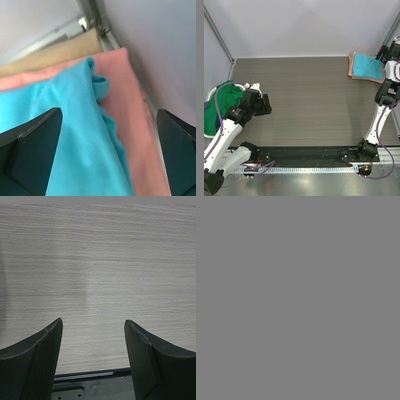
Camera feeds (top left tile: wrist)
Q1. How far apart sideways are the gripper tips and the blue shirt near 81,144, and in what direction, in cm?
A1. 2.2 to the left

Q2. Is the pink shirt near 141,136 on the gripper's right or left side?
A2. right

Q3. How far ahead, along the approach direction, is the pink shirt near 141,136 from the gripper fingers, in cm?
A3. 1.3

